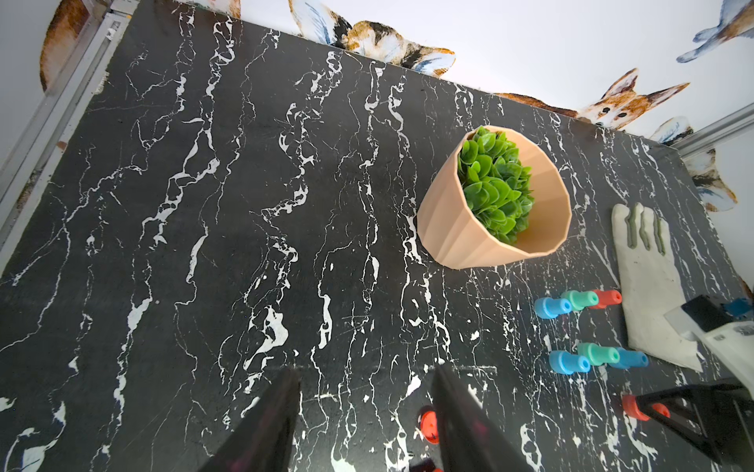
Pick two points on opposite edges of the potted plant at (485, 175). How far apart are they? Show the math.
Physical span ≈ 12.6 cm
Opposite edges: (475, 129), (504, 263)
Span in the image = √((504 − 475)² + (263 − 129)²) = 137 px
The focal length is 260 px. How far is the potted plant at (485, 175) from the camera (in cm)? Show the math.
Distance = focal length × physical span / span in the image = 260 × 12.6 / 137 = 23.9 cm
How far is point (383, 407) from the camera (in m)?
0.272
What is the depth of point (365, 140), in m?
0.380
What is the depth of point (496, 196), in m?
0.244
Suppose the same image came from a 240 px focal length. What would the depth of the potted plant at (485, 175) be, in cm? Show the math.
Distance = focal length × physical span / span in the image = 240 × 12.6 / 137 = 22.1 cm
